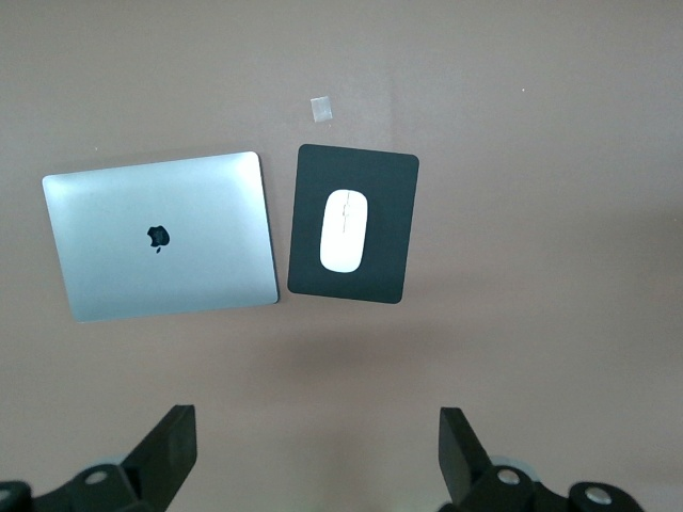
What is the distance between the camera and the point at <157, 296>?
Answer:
58.4 cm
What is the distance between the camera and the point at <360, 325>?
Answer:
59.3 cm
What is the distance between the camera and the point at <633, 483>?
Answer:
62.1 cm
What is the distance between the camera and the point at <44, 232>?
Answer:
58.4 cm
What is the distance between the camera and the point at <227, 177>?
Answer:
55.2 cm
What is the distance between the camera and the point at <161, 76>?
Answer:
54.2 cm
